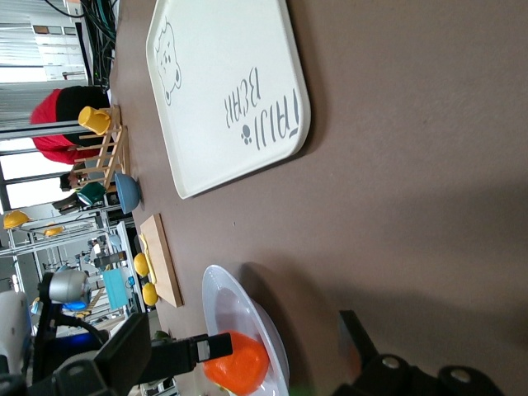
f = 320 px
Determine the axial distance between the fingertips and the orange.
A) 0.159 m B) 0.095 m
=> A
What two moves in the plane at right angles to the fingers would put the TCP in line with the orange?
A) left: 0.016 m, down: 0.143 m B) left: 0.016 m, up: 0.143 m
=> A
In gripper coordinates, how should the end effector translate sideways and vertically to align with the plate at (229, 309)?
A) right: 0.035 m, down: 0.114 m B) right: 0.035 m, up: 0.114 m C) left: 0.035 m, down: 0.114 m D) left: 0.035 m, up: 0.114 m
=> C
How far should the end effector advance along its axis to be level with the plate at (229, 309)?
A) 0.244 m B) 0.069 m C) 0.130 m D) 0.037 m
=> A
